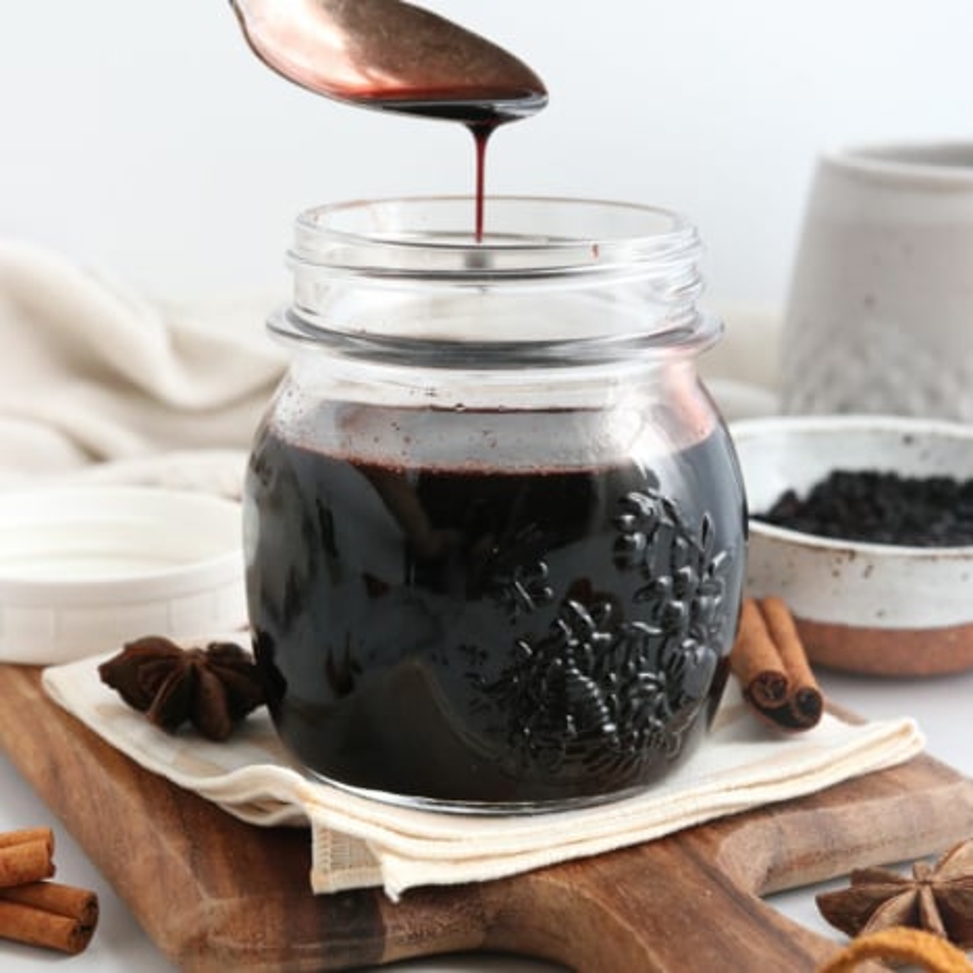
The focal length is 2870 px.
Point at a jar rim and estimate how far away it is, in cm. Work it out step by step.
Position in the image: (502, 242)
Edge pixels: (298, 238), (697, 238)
Apparent size = 697 - 298 = 399 px
Actual size ≈ 6.9 cm
Distance = focal length · actual size / apparent size = 2870 · 6.9 / 399 = 49.6 cm
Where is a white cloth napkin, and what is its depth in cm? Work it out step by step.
Position in the image: (481, 840)
Edge pixels: (44, 685), (905, 759)
Apparent size = √((905 - 44)² + (759 - 685)²) = 864 px
Actual size ≈ 14.8 cm
Distance = focal length · actual size / apparent size = 2870 · 14.8 / 864 = 49.2 cm
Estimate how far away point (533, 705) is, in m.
0.479
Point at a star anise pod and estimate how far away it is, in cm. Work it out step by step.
Position in the image: (186, 685)
Edge pixels: (98, 668), (263, 697)
Apparent size = √((263 - 98)² + (697 - 668)²) = 168 px
Actual size ≈ 3.1 cm
Distance = focal length · actual size / apparent size = 2870 · 3.1 / 168 = 53.0 cm
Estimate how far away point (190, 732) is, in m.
0.525
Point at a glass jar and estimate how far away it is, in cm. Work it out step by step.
Position in the image: (491, 506)
Edge pixels: (491, 809), (495, 198)
Apparent size = √((495 - 491)² + (809 - 198)²) = 611 px
Actual size ≈ 10.3 cm
Distance = focal length · actual size / apparent size = 2870 · 10.3 / 611 = 48.4 cm
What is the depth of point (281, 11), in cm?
51.2
